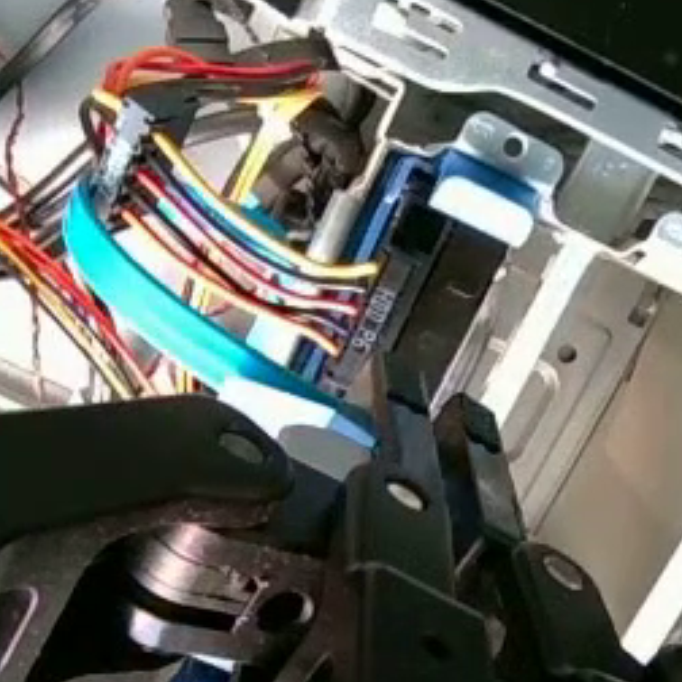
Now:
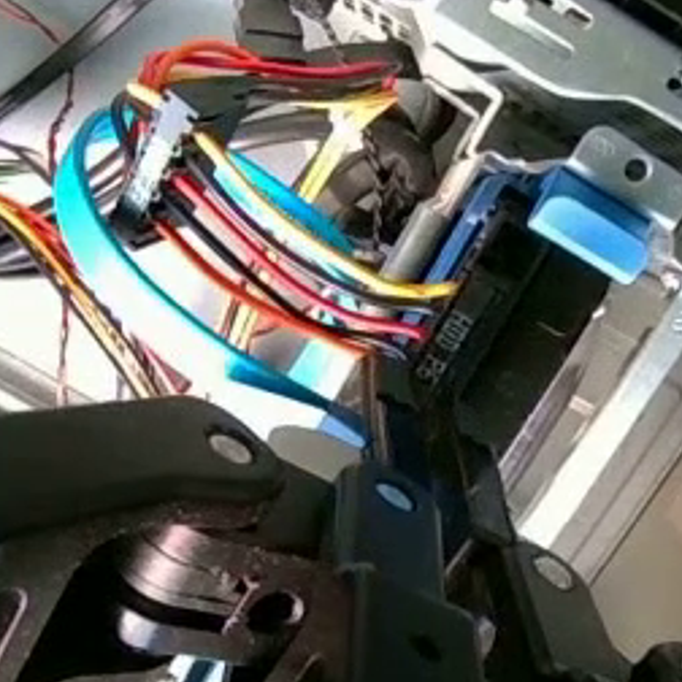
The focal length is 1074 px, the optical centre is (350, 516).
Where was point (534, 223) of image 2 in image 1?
[435, 202]
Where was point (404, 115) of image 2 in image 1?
[328, 104]
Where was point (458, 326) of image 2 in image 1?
[383, 300]
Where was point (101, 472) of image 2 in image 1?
on the gripper
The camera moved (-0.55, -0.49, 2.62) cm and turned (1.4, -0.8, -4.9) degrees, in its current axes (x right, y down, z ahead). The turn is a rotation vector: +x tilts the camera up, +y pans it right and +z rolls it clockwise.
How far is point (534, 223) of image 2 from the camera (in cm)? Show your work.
In image 1: (435, 202)
Lens distortion: small
Without the rotation = (435, 202) rotated by (-1.4, 0.8, 4.9) degrees = (475, 239)
Shift in x = 475 - 534 = -59 px
Pixels from centre = 475 - 350 = 125 px
Depth = (focal length · move right - pixels from centre · move ahead) / shift = (1074 · (-0.55) - 125 · 2.62) / (-59) = (-590.7 - 327.5) / (-59) = -918.2 / (-59) = 15.6 cm
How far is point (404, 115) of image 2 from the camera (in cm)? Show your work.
In image 1: (328, 104)
Lens distortion: small
Without the rotation = (328, 104) rotated by (-1.4, 0.8, 4.9) degrees = (377, 134)
Shift in x = 377 - 404 = -27 px
Pixels from centre = 377 - 350 = 27 px
Depth = (focal length · move right - pixels from centre · move ahead) / shift = (1074 · (-0.55) - 27 · 2.62) / (-27) = (-590.7 - 70.74) / (-27) = -661.44 / (-27) = 24.5 cm
